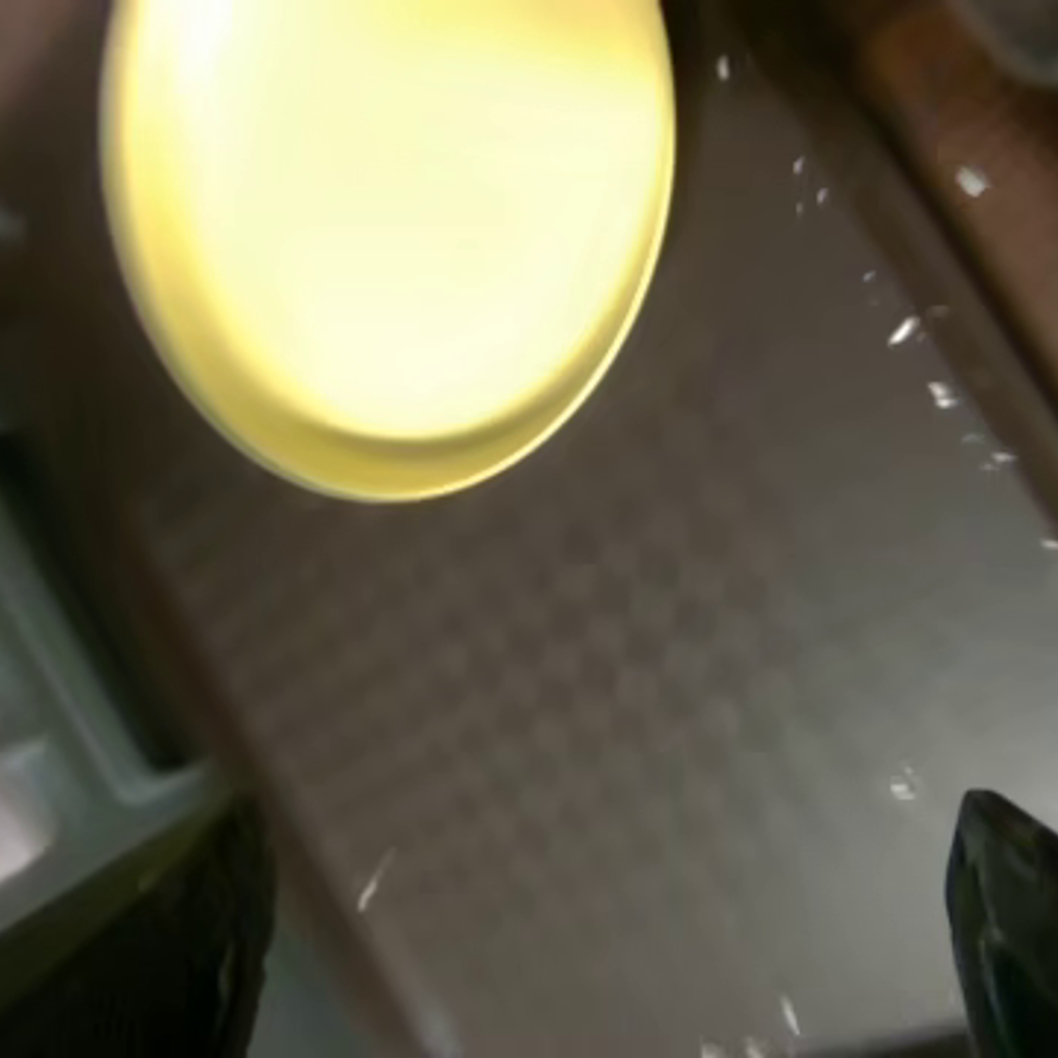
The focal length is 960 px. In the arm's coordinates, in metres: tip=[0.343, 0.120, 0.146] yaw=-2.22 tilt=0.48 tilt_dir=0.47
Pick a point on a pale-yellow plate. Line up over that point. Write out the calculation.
Pale-yellow plate: pixel (389, 160)
Spot straight below the gripper: (877, 539)
Error right in the image ≈ -0.141 m
Error up in the image ≈ 0.096 m
Image right, in the arm's axes = (cos(yaw), sin(yaw)) = (cos(-2.22), sin(-2.22)) = (-0.605, -0.797)
Image up, in the arm's axes = (-sin(yaw), cos(yaw)) = (0.797, -0.605)
Move = error right × image right + error up × image up = -0.141 × (-0.605, -0.797) + 0.096 × (0.797, -0.605) = (0.162, 0.054) m
Target = tip + move = (0.343, 0.120) + (0.162, 0.054) = (0.505, 0.174) m
Length of the move = √(0.162² + 0.054²) = 0.171 m
Lined up already (within 0.02 m)? 0.171 ≥ 0.02, so no
